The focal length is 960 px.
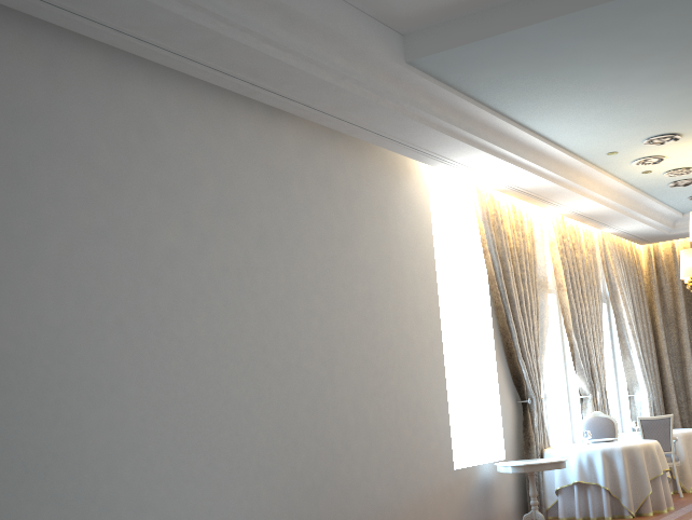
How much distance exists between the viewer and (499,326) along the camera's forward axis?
38.8 feet

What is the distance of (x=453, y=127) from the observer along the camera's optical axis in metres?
9.30

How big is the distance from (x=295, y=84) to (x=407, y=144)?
215 centimetres

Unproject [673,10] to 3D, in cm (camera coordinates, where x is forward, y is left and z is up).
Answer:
(734, -252, 192)

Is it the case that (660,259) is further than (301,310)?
Yes

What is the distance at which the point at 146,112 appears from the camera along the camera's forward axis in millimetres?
7113

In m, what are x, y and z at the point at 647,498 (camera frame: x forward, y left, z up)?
(11.08, -3.54, -2.80)

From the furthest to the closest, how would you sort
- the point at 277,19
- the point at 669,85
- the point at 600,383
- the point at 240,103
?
the point at 600,383 → the point at 669,85 → the point at 240,103 → the point at 277,19

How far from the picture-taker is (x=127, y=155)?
688 cm

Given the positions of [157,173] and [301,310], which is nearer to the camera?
[157,173]

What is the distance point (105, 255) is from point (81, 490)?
1.57m

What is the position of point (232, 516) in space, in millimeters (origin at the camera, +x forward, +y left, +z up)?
(7211, 859, -1936)

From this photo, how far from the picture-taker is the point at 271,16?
6.78 meters

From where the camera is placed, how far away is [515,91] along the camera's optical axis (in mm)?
8973

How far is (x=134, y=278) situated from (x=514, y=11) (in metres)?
3.59

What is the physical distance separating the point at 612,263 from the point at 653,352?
209cm

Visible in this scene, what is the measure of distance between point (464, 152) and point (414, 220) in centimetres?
94

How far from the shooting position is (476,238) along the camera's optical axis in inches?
470

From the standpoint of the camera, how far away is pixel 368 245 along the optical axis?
950 cm

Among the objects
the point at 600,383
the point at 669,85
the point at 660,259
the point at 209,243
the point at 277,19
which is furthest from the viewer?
the point at 660,259

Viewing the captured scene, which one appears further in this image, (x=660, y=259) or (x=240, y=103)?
(x=660, y=259)

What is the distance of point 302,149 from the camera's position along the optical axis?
8.78 m

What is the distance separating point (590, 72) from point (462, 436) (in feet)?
16.6
